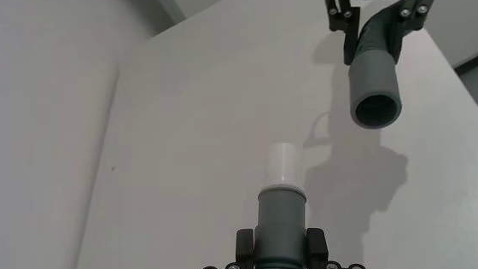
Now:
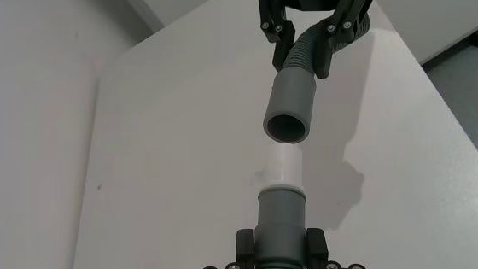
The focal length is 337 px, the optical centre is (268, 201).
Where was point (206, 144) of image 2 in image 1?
[223, 130]
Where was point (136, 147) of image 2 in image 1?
[151, 130]
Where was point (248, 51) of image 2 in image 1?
[271, 42]
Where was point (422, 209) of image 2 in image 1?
[443, 202]
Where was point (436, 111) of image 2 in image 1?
[462, 105]
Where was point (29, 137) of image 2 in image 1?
[46, 113]
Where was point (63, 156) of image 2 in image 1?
[78, 136]
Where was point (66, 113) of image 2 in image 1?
[84, 93]
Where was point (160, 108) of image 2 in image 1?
[178, 93]
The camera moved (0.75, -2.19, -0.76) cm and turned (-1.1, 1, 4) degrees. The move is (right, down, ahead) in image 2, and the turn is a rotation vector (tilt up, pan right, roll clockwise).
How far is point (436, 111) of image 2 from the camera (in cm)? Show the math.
Same point in image 1: (462, 105)
Lens distortion: small
Corrected for the turn = (462, 105) rotated by (1.1, -1, -4) degrees = (448, 86)
Shift in y = 86 - 111 = -25 px
Pixels from centre = 86 - 201 = -115 px
Depth = (focal length * move down - pixels from centre * move ahead) / shift = (337 * (-2.19) - (-115) * (-0.76)) / (-25) = (-738.03 - 87.4) / (-25) = -825.43 / (-25) = 33.0 cm
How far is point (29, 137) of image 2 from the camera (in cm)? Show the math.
Same point in image 1: (46, 113)
Lens distortion: small
Corrected for the turn = (46, 113) rotated by (1.1, -1, -4) degrees = (30, 121)
Shift in y = 121 - 137 = -16 px
Pixels from centre = 121 - 201 = -80 px
Depth = (focal length * move down - pixels from centre * move ahead) / shift = (337 * (-2.19) - (-80) * (-0.76)) / (-16) = (-738.03 - 60.8) / (-16) = -798.83 / (-16) = 49.9 cm
